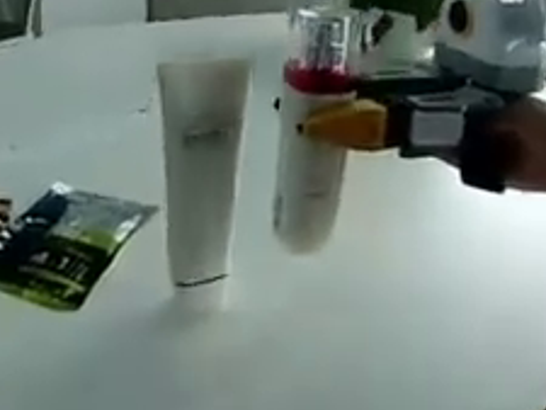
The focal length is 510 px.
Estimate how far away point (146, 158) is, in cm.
58.7
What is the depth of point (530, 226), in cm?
51.6
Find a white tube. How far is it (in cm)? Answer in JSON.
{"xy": [200, 98], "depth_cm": 29.1}
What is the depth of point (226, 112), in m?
0.302
